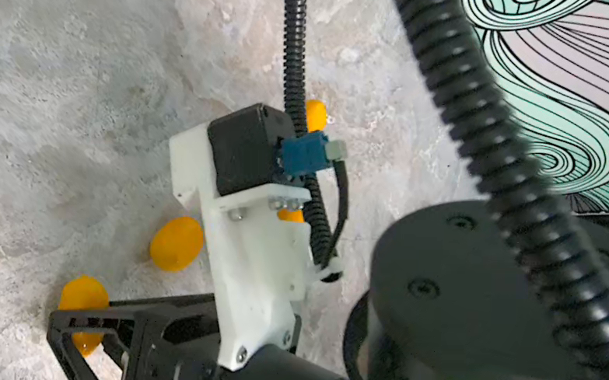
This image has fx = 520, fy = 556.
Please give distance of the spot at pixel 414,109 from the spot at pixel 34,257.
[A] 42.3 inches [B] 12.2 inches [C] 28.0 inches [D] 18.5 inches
[D]
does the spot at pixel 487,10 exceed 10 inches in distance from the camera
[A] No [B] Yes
[B]
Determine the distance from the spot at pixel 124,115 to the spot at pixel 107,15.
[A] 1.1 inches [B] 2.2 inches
[B]
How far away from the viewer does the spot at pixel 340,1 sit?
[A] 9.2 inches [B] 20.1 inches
[B]
